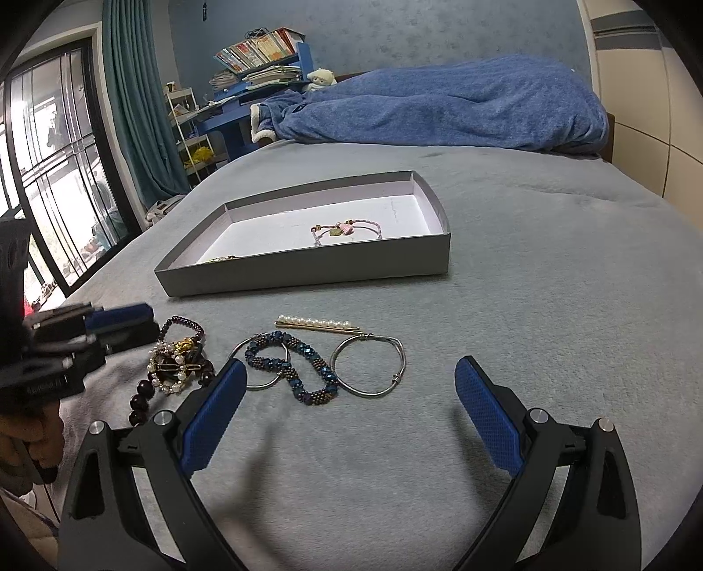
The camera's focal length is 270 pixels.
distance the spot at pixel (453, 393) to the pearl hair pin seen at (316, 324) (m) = 0.105
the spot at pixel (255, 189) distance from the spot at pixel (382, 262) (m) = 0.465
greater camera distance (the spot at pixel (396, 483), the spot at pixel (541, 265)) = spot at pixel (541, 265)
